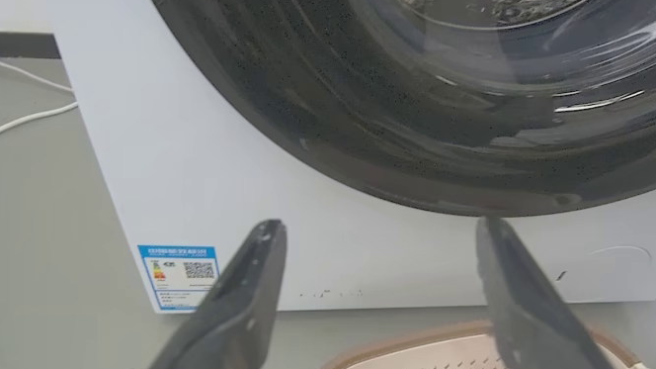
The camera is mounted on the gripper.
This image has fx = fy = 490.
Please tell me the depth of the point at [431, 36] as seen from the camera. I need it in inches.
13.8in.
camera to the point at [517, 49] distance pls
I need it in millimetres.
364mm.
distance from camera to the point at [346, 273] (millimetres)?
532mm.
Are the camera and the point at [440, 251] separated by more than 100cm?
Nope.
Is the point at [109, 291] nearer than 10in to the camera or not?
Nope.
